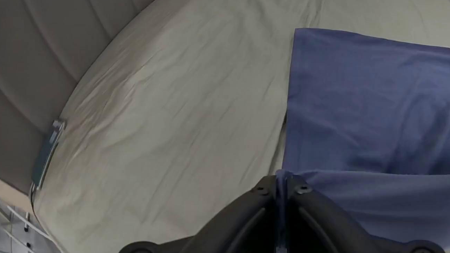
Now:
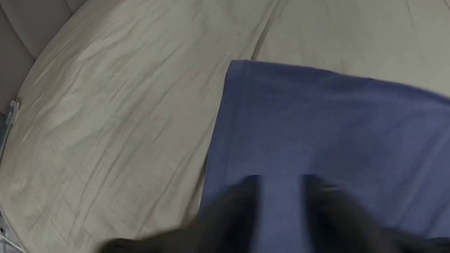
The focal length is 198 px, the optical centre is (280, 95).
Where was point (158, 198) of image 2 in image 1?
[232, 194]
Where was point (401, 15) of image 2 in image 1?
[416, 27]
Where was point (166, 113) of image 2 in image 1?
[232, 125]
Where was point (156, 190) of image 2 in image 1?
[229, 188]
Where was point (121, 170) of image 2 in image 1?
[193, 175]
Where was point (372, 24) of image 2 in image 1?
[392, 38]
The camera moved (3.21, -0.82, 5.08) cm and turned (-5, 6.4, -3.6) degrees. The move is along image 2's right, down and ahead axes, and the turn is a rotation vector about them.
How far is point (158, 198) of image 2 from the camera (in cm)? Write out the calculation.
Match in image 1: (232, 194)
Lens distortion: too large to triangulate
Depth by eye ≈ 14.4 cm
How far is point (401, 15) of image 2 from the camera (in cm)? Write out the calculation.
Match in image 1: (416, 27)
Lens distortion: too large to triangulate
Depth by eye ≈ 35.5 cm
